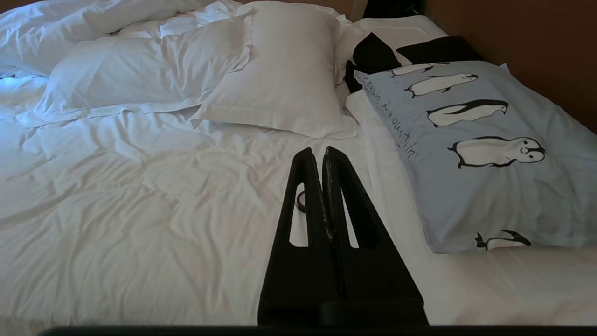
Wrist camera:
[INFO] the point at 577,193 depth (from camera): 40.3 centimeters.
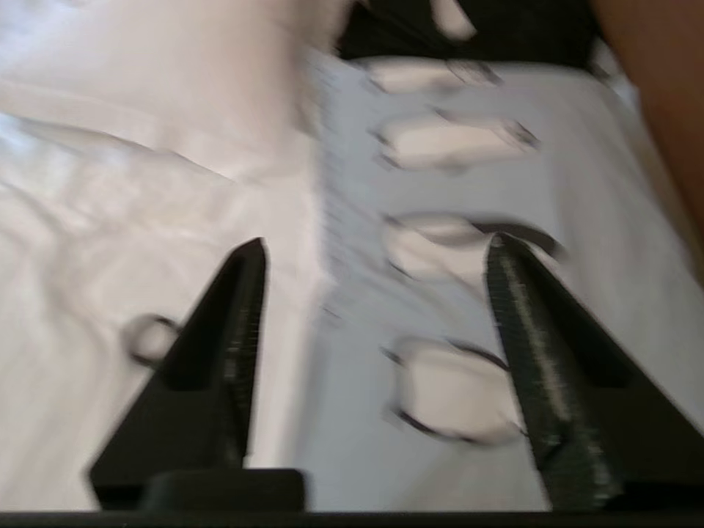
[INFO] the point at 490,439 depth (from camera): 27.2 centimeters.
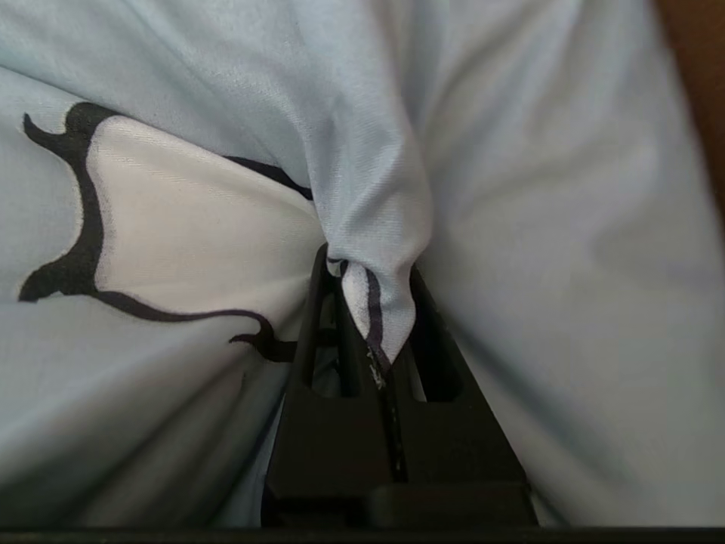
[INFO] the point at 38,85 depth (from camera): 14.9 centimeters.
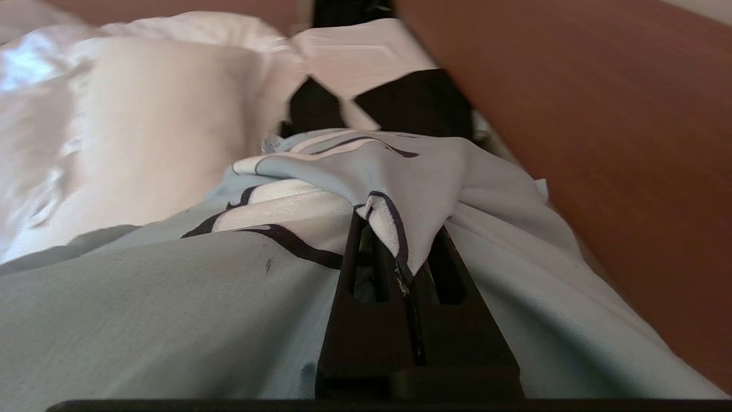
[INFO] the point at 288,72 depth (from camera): 109.8 centimeters.
